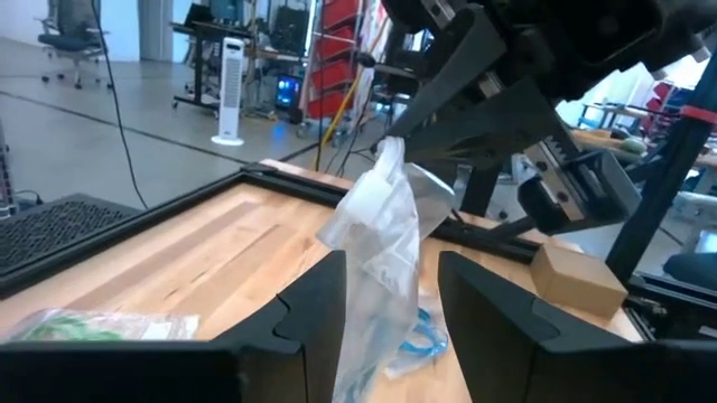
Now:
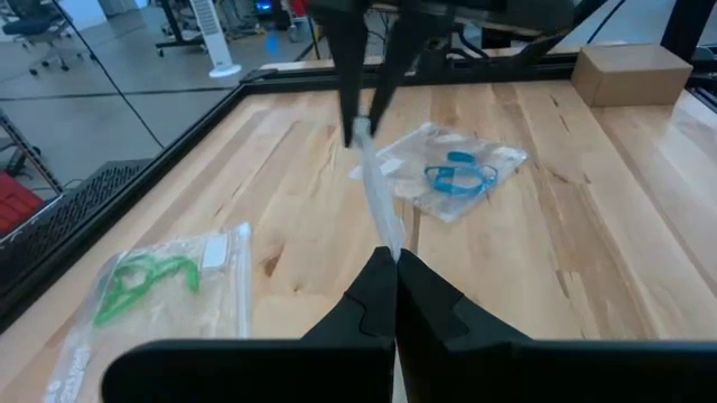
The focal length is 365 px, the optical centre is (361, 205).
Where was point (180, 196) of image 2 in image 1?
[140, 264]
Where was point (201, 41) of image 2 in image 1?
[215, 108]
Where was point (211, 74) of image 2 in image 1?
[213, 139]
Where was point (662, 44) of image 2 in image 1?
[606, 262]
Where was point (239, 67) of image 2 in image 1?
[241, 142]
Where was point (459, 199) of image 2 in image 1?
[408, 357]
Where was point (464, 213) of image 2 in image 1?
[408, 372]
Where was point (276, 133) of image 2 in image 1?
[256, 230]
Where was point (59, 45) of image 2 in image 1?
[84, 66]
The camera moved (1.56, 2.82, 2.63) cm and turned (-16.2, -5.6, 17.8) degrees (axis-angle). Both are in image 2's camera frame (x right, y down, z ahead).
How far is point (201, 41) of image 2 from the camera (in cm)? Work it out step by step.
Same point in image 1: (215, 108)
Lens distortion: small
Corrected for the turn = (215, 108) rotated by (16.2, 5.6, -17.8) degrees = (202, 44)
Parallax in y = 44 - 41 = 3 px, too small to triangulate
Depth: about 388.5 cm
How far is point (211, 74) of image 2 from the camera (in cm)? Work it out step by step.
Same point in image 1: (213, 139)
Lens distortion: small
Corrected for the turn = (213, 139) rotated by (16.2, 5.6, -17.8) degrees = (214, 77)
Parallax in x = 214 - 211 = 3 px, too small to triangulate
Depth: about 338.3 cm
